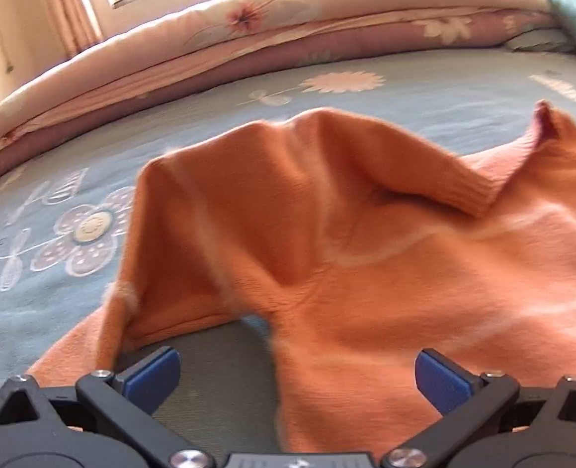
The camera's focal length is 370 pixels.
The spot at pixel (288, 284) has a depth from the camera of 23.0 centimeters.
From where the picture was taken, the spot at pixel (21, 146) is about 75.7 centimeters away.
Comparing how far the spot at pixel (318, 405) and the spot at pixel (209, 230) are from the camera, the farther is the spot at pixel (209, 230).
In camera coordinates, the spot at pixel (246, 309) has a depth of 21.0 centimeters.
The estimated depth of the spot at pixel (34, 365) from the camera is 21.2 centimeters.
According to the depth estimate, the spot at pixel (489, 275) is 21.2 centimeters from the camera.
